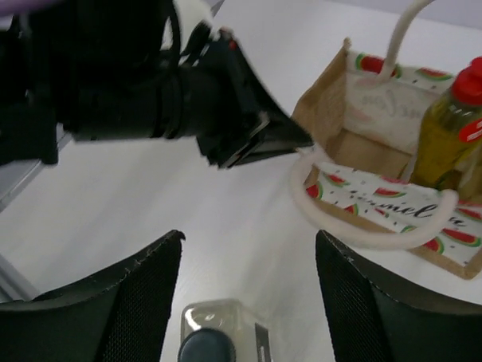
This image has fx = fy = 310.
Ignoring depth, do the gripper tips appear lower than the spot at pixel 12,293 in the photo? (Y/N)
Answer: N
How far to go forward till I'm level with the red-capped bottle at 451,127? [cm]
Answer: 12.4
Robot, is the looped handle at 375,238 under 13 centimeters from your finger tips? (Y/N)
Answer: Y
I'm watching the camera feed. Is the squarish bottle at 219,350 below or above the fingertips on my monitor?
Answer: below
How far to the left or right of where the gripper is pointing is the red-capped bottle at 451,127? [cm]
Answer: 16.5 to the right
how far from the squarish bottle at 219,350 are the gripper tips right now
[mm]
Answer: 88
